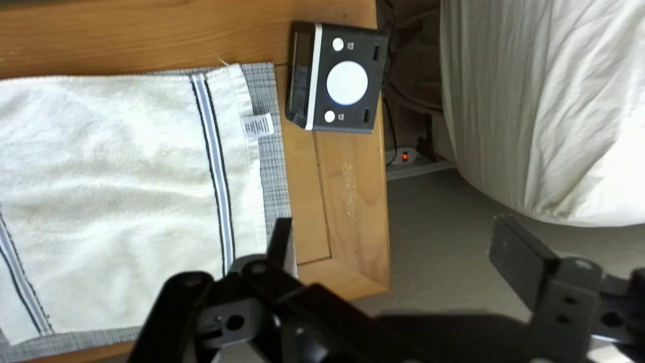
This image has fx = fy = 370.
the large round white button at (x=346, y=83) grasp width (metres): 0.039
